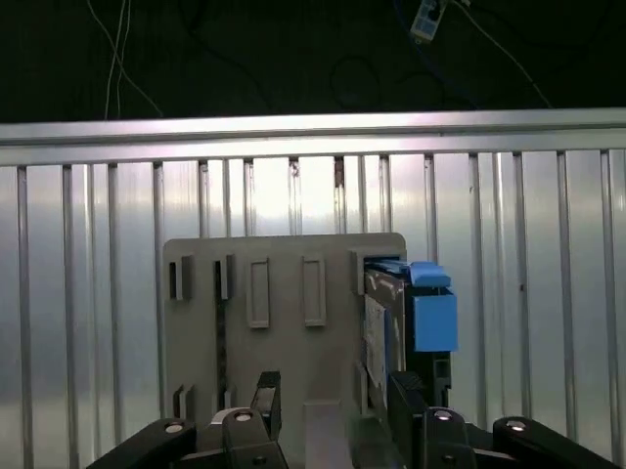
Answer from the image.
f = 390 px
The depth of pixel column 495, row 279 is 34 cm.
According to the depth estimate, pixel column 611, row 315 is 34 cm from the camera.
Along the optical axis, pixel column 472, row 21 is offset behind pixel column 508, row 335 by 82 cm.
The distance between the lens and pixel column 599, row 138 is 34 cm.
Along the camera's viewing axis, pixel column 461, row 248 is 34 cm out.
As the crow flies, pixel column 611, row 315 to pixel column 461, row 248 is 15 cm.
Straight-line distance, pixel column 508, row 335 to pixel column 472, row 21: 115 cm.
